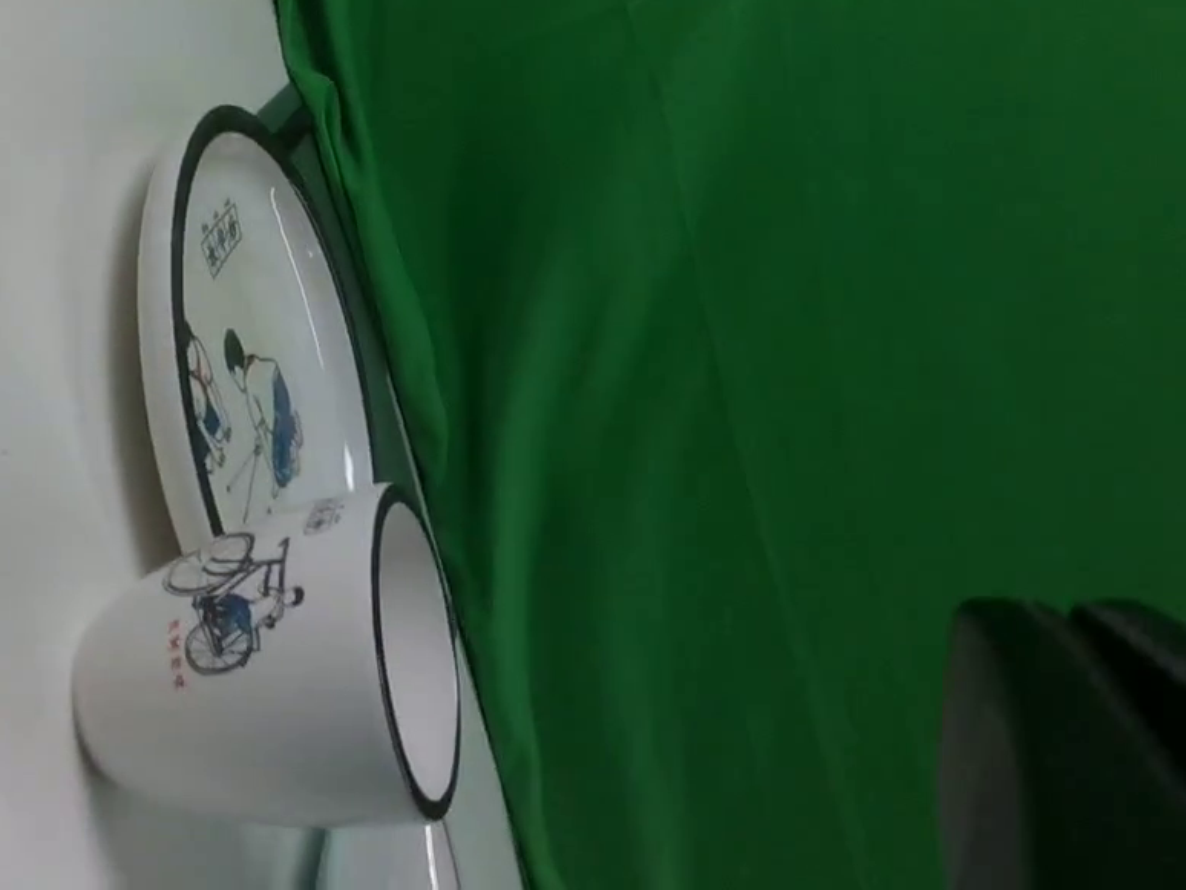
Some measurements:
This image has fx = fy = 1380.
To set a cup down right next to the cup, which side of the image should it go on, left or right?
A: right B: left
B

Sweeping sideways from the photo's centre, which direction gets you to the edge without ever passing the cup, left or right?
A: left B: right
B

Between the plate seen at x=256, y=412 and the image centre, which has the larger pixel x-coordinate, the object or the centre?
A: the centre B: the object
A

